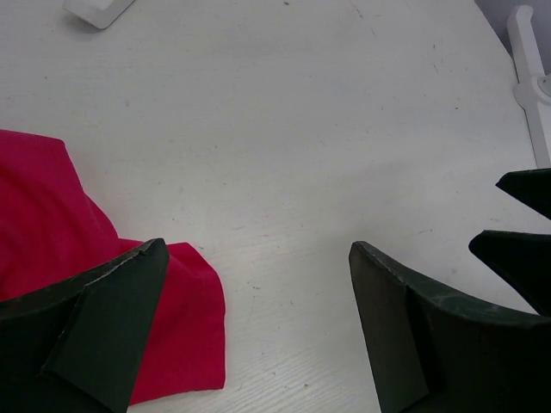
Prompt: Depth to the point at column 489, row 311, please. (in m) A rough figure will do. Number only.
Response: 0.07

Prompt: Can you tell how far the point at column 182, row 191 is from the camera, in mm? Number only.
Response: 295

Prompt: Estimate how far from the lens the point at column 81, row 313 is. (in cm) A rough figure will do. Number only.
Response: 8

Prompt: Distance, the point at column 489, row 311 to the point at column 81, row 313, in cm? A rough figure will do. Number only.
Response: 10

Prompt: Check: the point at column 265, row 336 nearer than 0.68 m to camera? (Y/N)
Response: Y

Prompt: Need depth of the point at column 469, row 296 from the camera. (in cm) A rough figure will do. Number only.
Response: 9

